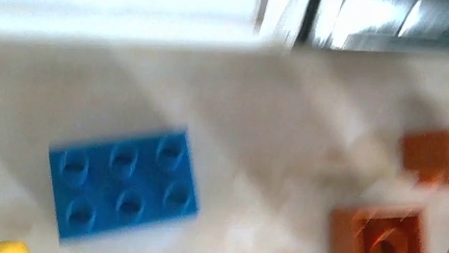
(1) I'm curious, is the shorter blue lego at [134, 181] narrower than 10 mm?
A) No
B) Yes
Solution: A
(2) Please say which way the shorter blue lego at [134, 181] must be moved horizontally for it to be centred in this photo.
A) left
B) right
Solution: B
